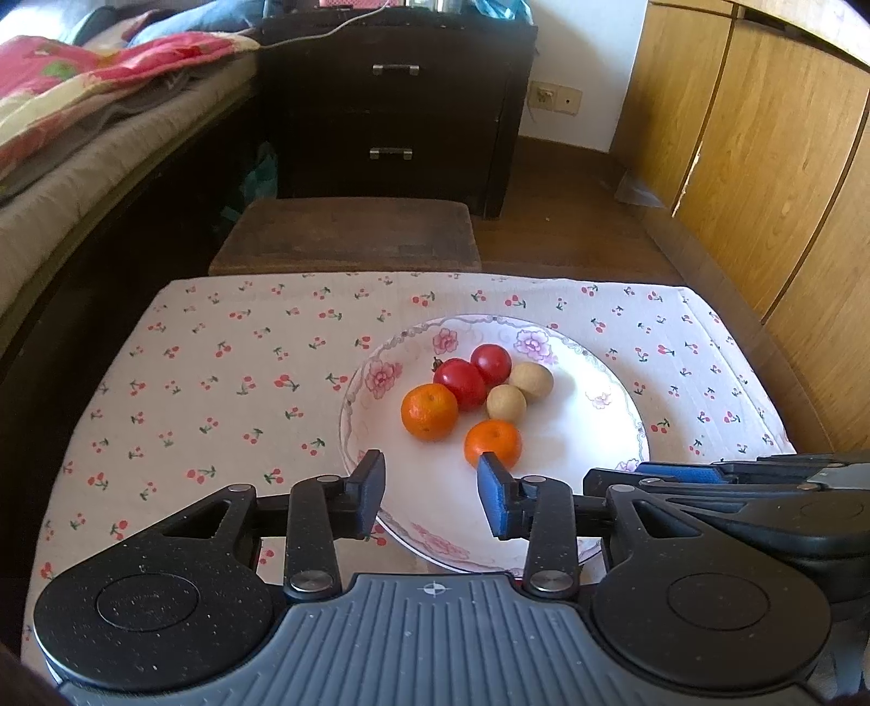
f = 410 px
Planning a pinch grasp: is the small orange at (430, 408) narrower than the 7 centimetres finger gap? Yes
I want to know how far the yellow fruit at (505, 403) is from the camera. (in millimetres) The depth is 247 millimetres.
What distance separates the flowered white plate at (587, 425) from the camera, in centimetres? The depth is 26 centimetres.
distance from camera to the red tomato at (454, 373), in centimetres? Roughly 26 centimetres from the viewpoint.
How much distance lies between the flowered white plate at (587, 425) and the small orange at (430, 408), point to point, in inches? I get 4 inches.
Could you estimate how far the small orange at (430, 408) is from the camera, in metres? Looks like 0.23 metres.
